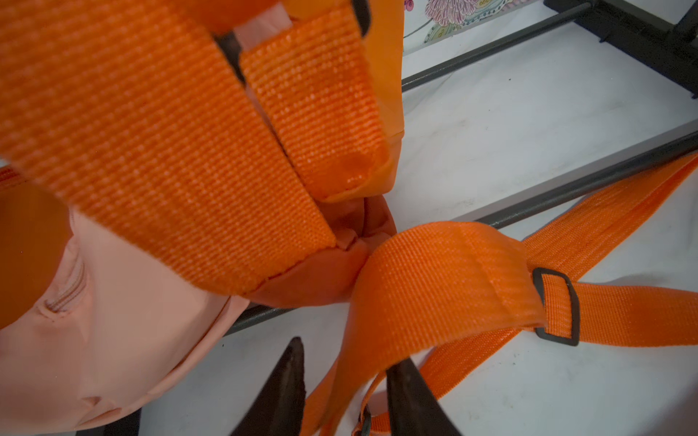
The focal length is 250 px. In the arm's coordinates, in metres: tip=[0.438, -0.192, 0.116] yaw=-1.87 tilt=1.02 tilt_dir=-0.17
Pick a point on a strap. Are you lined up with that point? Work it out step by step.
Strap: at (626, 315)
Where the gripper would land, going straight down: (372, 359)
Error right in the picture ≈ 0.167 m
Error up in the picture ≈ 0.022 m
Picture right, in the arm's axes = (cos(yaw), sin(yaw)) = (cos(-1.87), sin(-1.87)) = (-0.295, -0.956)
Picture up, in the arm's axes = (-sin(yaw), cos(yaw)) = (0.956, -0.295)
Move = error right × picture right + error up × picture up = 0.167 × (-0.295, -0.956) + 0.022 × (0.956, -0.295) = (-0.028, -0.166) m
Goal = tip + move = (0.438, -0.192) + (-0.028, -0.166) = (0.410, -0.358) m
Length of the move = √((-0.028)² + (-0.166)²) = 0.168 m
Lined up (within 0.02 m)? 0.168 ≥ 0.02, so no
